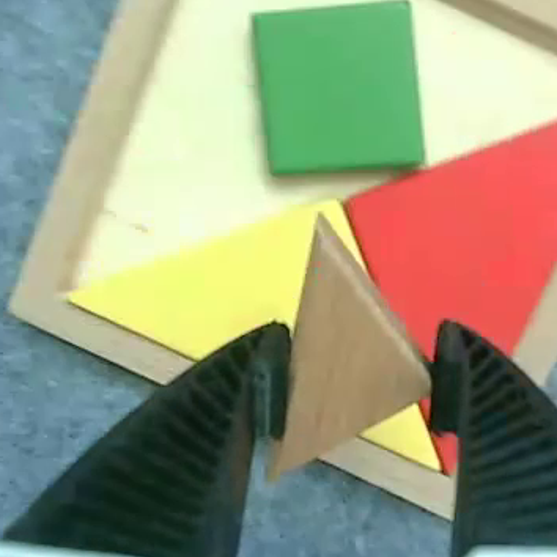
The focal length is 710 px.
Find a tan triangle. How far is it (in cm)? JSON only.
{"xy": [337, 361], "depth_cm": 11.2}
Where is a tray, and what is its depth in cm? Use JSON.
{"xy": [125, 71], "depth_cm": 15.8}
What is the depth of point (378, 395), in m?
0.113
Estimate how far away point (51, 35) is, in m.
0.166
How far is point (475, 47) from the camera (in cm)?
16.0
